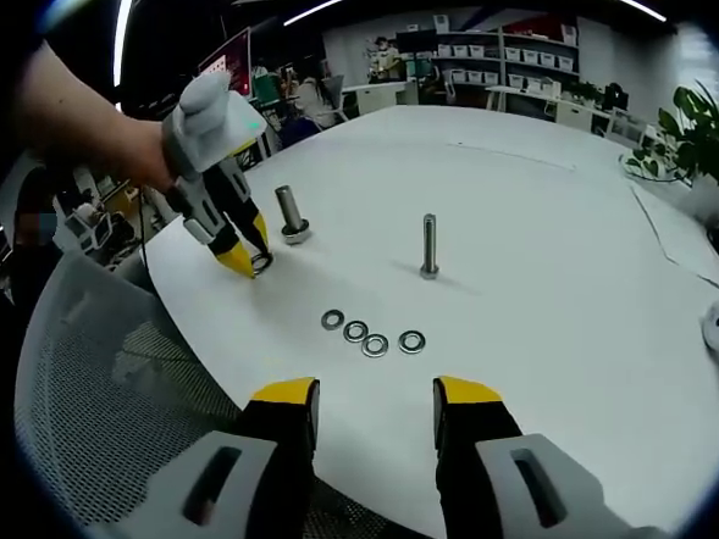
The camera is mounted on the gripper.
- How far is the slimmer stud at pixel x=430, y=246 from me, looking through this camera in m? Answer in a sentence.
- It's 0.207 m away.
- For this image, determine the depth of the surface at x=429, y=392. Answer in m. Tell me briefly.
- 0.153 m, roughly.
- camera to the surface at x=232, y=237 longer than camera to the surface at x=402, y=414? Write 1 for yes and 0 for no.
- 1
